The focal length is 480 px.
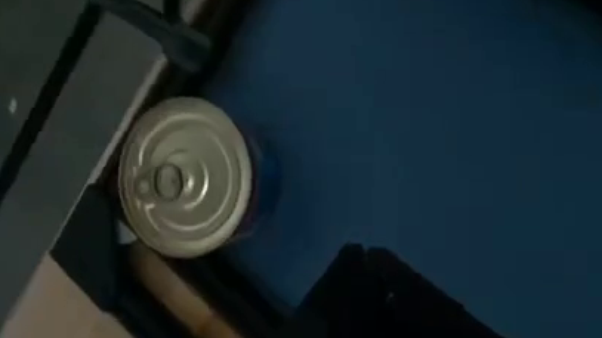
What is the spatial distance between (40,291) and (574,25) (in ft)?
1.23

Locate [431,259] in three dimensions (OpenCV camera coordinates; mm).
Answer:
(70, 48, 251)

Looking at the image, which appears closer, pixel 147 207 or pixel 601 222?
pixel 601 222

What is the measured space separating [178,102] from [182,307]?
0.447 ft

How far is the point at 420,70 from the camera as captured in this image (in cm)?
25.6

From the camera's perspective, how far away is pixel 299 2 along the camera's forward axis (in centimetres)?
28.4

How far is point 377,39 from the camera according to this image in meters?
0.27

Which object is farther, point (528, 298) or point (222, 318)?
point (222, 318)

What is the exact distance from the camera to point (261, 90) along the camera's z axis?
29.3 cm

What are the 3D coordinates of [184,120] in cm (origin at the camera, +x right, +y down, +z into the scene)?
(-6.1, -2.5, 25.8)

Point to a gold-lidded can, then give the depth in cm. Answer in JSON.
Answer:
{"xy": [187, 197], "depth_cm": 25.4}

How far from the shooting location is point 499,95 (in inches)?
9.48

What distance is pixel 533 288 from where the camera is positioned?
231 mm

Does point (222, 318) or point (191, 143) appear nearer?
point (191, 143)

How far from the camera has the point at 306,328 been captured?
66 millimetres

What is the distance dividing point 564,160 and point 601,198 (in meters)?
0.03

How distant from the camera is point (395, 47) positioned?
262 millimetres

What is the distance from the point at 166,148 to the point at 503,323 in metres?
0.20
